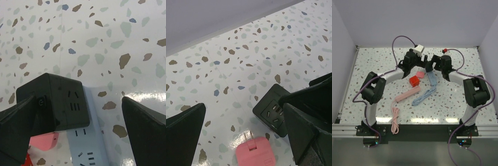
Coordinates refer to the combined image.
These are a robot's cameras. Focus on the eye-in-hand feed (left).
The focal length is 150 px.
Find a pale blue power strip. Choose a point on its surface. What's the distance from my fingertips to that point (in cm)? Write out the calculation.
Where the fingertips would meet: at (79, 100), depth: about 14.9 cm
Pale blue power strip: at (91, 150), depth: about 19.6 cm
Ahead = object depth - fingertip depth = 19.6 - 14.9 = 4.7 cm
Right of the fingertips: about 1.5 cm
Down from the fingertips: about 7.2 cm
Straight-line distance = sqrt(ahead^2 + right^2 + down^2) = sqrt(4.7^2 + 1.5^2 + 7.2^2) = 8.7 cm
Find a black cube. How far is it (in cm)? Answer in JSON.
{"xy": [59, 101], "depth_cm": 15.1}
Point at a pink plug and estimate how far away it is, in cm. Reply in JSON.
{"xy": [42, 143], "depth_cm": 24.0}
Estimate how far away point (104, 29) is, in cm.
24.3
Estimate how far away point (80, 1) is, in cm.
26.9
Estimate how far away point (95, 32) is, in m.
0.25
